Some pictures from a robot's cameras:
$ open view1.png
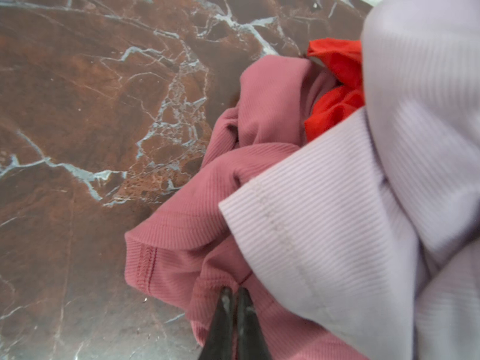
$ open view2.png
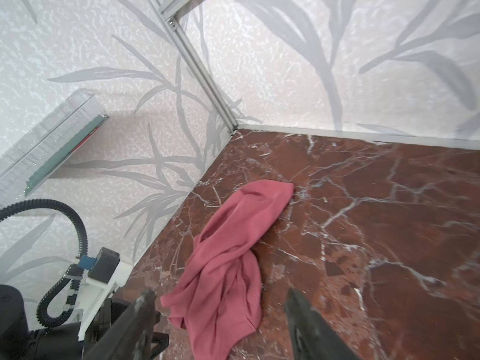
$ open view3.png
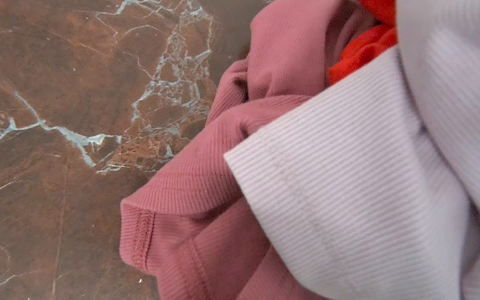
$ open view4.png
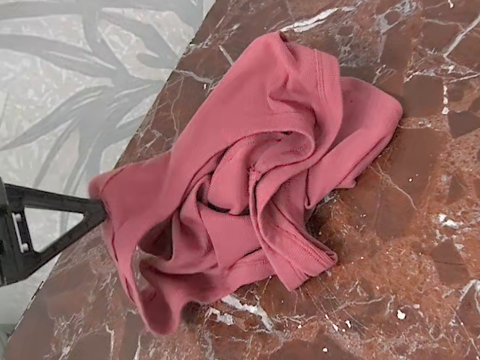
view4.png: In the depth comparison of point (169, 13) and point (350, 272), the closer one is point (350, 272).
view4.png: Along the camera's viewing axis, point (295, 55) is 433 mm out.
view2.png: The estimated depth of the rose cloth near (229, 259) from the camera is 392 mm.
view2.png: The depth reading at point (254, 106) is 669 mm.
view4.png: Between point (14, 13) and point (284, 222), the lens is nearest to point (284, 222).
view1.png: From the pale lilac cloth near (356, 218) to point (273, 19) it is 186 mm.
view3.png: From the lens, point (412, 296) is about 88 mm away.
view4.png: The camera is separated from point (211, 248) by 439 mm.
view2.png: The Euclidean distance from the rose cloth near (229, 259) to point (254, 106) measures 464 mm.
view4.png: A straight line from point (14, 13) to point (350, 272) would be 552 mm long.
